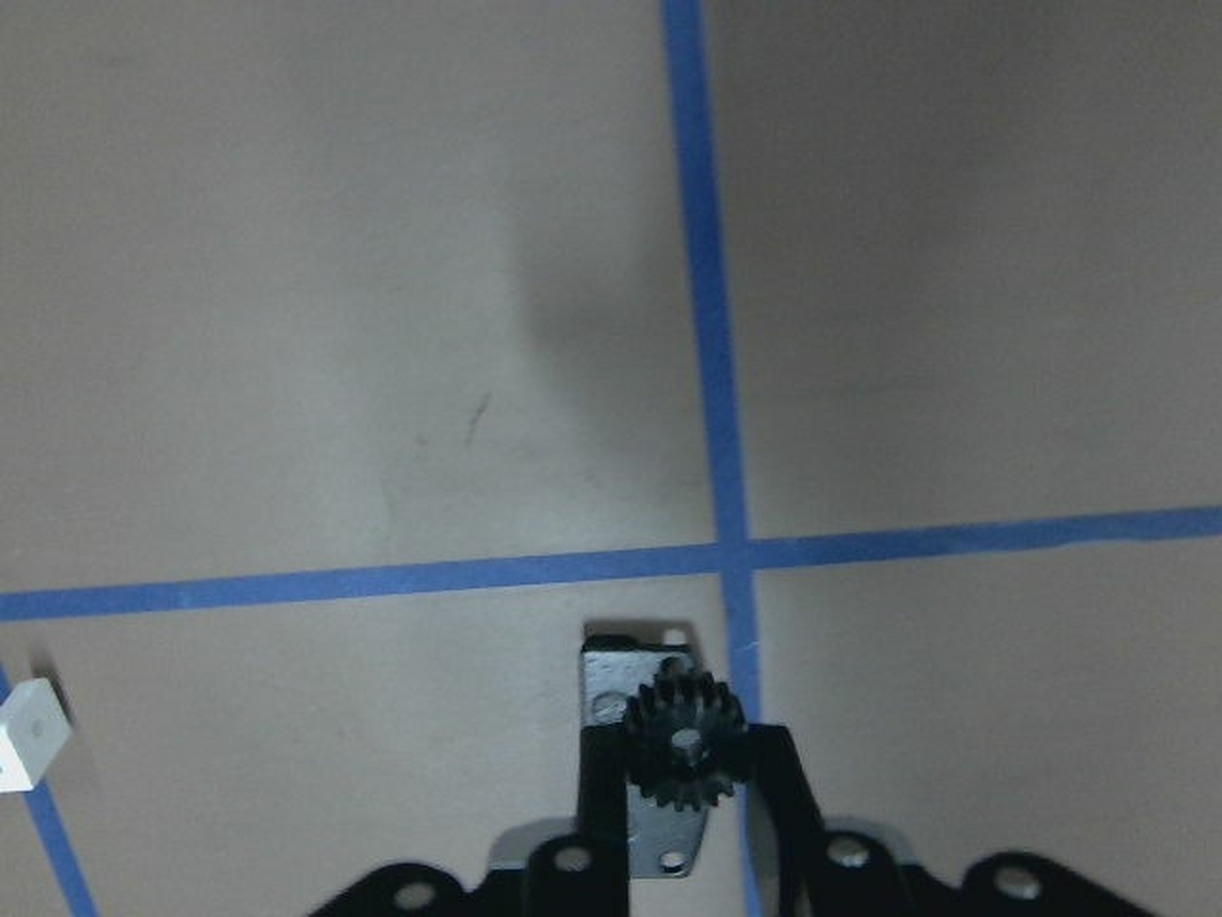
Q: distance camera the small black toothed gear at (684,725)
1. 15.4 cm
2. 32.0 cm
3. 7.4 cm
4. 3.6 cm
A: 1.
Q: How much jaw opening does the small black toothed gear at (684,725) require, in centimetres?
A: 1.9 cm.
